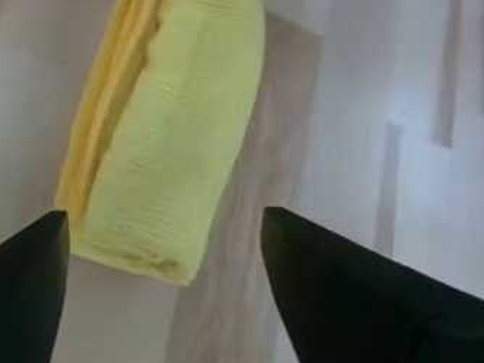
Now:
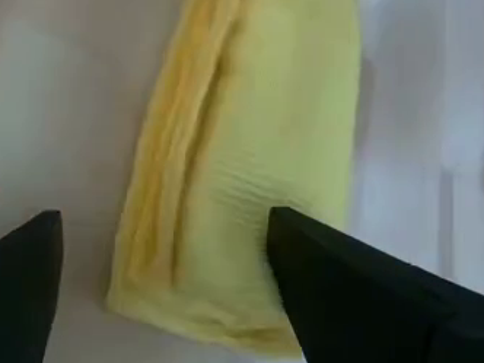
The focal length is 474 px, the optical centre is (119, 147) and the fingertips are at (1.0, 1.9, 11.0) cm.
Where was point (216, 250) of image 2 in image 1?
[131, 203]
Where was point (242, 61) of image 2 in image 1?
[155, 55]
